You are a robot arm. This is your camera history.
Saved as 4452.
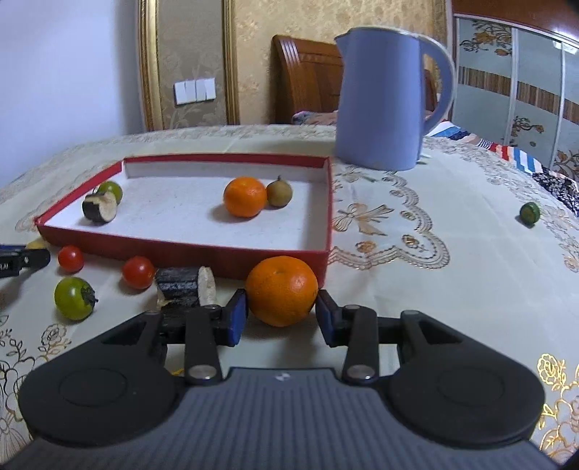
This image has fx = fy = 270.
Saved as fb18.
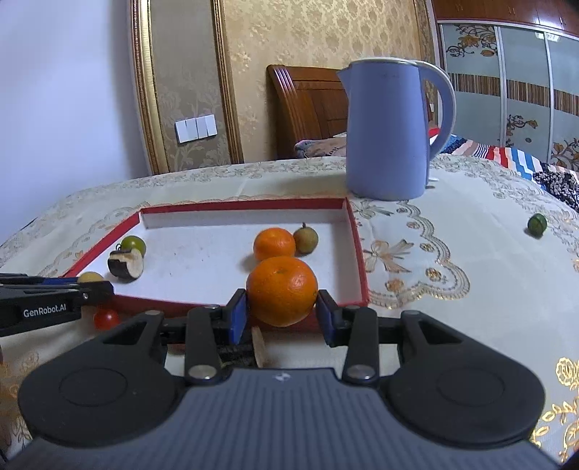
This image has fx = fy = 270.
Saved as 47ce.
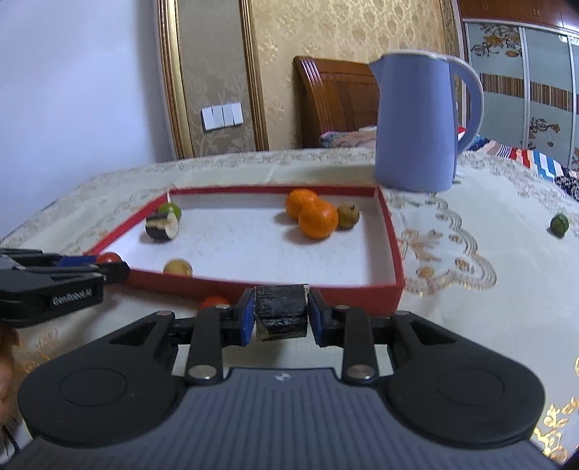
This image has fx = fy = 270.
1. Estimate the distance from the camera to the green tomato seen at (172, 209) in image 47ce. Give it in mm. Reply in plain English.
347 mm from the camera.
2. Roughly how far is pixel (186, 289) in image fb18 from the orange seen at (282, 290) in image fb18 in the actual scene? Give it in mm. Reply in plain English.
They're about 171 mm apart.
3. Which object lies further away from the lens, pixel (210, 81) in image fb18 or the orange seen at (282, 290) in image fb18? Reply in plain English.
Pixel (210, 81) in image fb18 is further.
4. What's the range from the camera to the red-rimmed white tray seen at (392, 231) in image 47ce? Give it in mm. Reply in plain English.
Maybe 242 mm.
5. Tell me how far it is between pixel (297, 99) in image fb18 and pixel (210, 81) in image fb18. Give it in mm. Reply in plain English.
Close to 451 mm.
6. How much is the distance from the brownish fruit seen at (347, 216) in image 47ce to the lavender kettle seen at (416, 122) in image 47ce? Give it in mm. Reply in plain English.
My estimate is 214 mm.
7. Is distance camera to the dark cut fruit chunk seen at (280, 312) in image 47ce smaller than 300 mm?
yes
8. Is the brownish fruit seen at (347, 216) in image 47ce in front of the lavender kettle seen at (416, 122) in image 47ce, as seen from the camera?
yes
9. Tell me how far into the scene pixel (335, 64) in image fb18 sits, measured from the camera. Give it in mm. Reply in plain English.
1449 mm, roughly.
